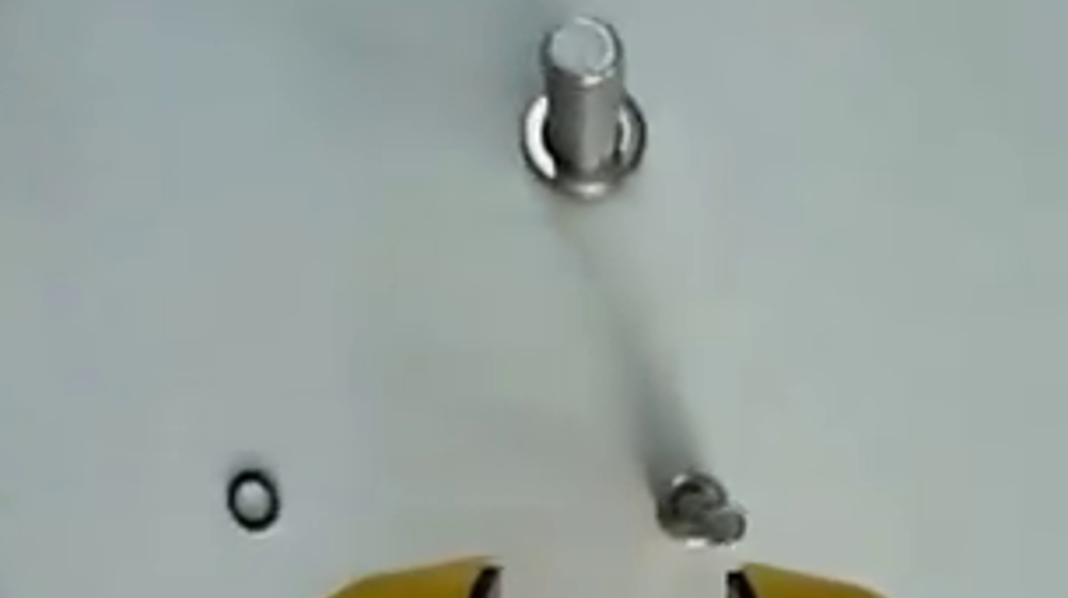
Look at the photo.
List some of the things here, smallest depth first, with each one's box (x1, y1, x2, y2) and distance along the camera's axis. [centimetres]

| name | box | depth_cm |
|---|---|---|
| silver metal bolt | [658, 472, 746, 549] | 18.5 |
| silver metal bolt | [522, 17, 644, 199] | 18.7 |

